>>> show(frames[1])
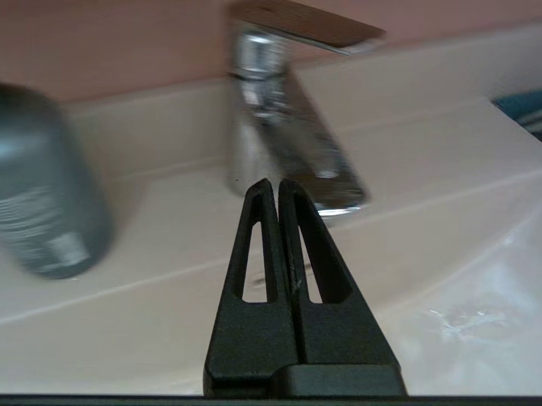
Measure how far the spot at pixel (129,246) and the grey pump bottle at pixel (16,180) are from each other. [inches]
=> It's about 4.8 inches.
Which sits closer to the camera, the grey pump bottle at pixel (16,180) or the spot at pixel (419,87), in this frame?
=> The grey pump bottle at pixel (16,180), by the look of it.
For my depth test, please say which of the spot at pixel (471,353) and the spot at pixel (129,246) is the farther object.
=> That's the spot at pixel (471,353).
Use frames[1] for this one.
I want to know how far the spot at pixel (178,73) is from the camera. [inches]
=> 12.4 inches from the camera.
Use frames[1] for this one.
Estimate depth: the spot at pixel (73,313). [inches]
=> I'd say 11.1 inches.
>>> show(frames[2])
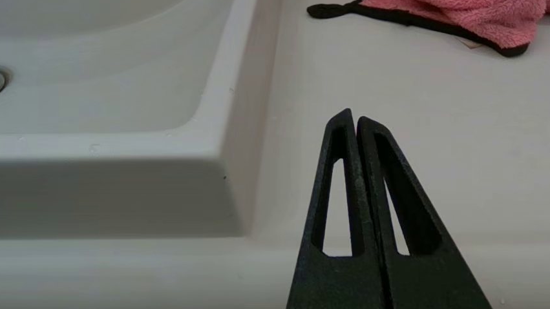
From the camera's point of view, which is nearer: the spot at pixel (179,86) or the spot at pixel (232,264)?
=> the spot at pixel (232,264)
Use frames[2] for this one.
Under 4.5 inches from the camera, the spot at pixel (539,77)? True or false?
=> false
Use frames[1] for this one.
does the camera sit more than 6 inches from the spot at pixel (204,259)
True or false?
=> true
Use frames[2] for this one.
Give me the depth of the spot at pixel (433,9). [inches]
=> Looks like 12.6 inches.
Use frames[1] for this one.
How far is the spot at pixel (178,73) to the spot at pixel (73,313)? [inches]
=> Roughly 8.7 inches.
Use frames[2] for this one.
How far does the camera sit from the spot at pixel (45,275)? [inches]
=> About 7.7 inches from the camera.
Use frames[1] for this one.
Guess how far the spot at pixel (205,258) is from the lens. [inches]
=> Maybe 12.1 inches.
